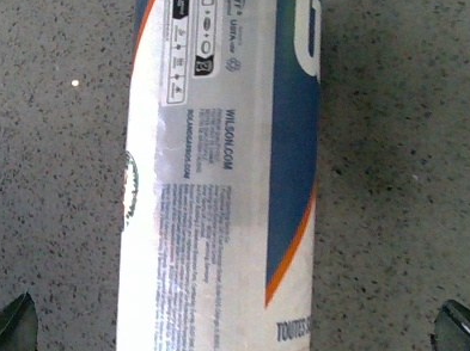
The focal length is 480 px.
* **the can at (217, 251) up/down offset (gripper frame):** 0.02 meters down
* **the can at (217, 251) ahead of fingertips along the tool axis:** 0.05 meters
